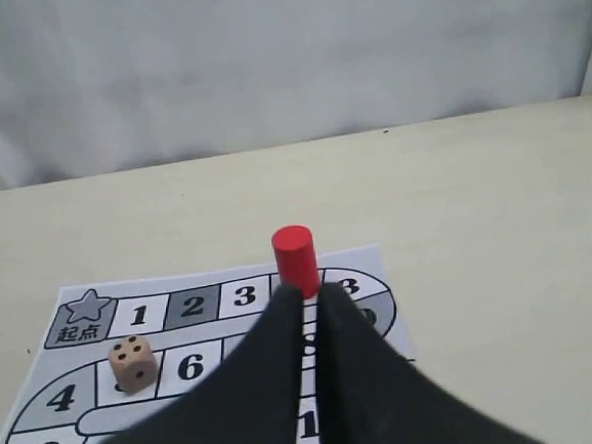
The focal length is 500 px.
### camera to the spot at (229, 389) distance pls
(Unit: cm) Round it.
It's 7 centimeters away.

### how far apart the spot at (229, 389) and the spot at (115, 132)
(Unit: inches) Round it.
25 inches

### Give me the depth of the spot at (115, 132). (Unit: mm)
Somewhere near 657 millimeters.

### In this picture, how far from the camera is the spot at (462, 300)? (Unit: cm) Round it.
The spot at (462, 300) sits about 40 centimeters away.

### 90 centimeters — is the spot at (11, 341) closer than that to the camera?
yes

